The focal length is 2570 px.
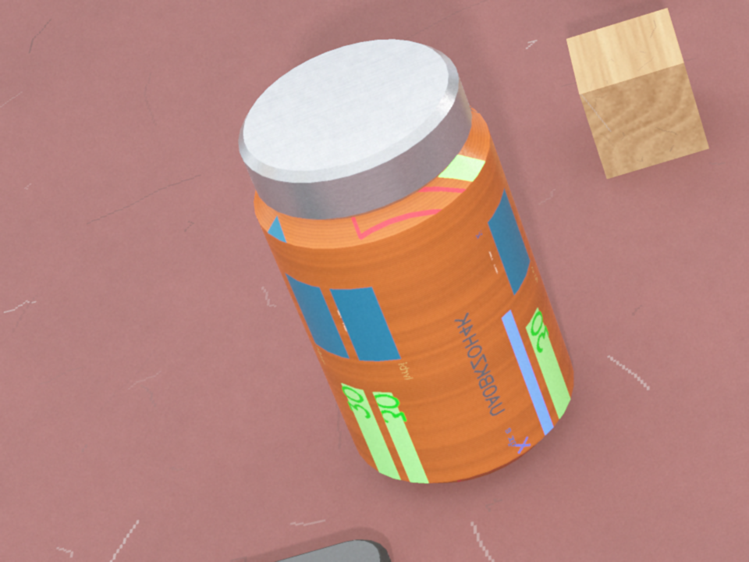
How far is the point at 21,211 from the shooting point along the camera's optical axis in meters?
0.823

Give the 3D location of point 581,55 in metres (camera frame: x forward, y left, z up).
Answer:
(0.734, -0.059, 0.064)

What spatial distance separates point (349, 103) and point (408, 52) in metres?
0.021

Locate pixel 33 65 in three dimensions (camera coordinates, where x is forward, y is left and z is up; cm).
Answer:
(89.6, 11.9, 7.5)

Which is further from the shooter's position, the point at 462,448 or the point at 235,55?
the point at 235,55

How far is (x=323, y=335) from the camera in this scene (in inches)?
24.79

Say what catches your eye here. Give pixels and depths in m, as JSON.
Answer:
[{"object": "block", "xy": [637, 94], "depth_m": 0.720}]

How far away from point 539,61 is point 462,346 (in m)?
0.195

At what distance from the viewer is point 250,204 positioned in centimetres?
78.4

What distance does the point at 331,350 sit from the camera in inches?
24.88

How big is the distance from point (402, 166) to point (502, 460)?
9.1 centimetres

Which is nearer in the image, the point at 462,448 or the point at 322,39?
the point at 462,448

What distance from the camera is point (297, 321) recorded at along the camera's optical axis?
73.0 cm

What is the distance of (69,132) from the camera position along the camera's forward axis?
2.796 feet

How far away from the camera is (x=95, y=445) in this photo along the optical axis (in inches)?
28.14

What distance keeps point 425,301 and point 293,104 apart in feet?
0.189

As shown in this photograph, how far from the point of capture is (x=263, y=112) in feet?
2.040

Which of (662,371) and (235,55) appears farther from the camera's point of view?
(235,55)
